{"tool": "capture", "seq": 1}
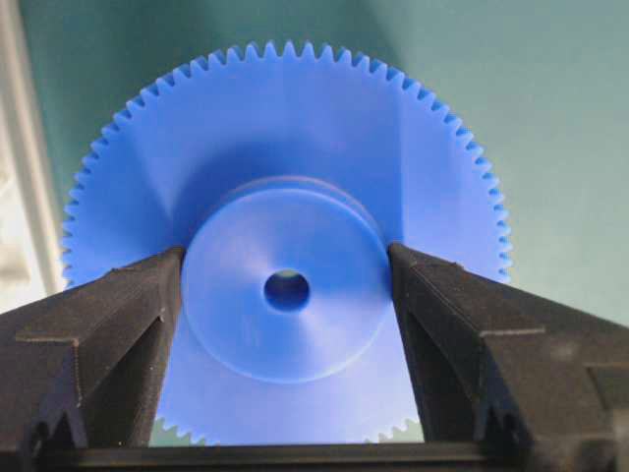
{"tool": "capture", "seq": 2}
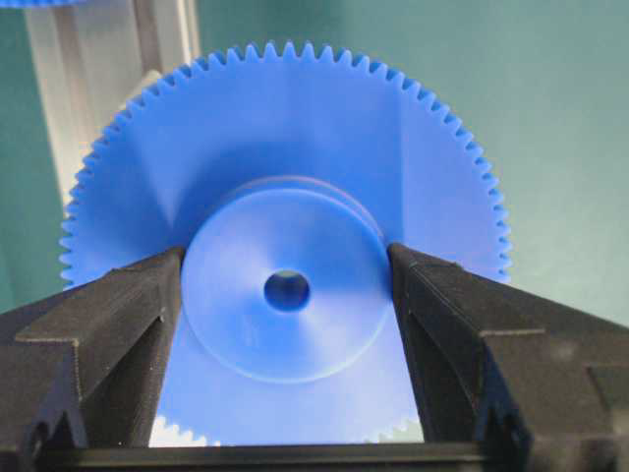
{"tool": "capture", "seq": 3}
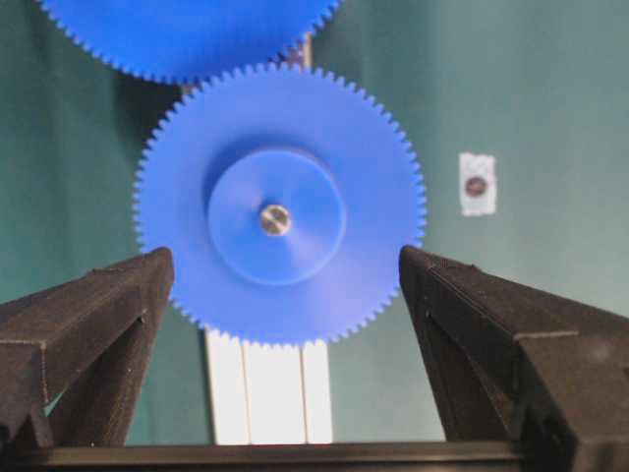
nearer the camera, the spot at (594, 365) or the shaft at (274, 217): spot at (594, 365)
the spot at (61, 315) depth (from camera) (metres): 0.112
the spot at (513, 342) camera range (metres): 0.094
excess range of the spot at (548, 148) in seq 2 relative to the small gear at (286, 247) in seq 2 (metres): 0.125
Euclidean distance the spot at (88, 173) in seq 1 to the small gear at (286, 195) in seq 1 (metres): 0.056
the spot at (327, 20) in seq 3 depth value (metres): 0.314
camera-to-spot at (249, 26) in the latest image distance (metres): 0.277
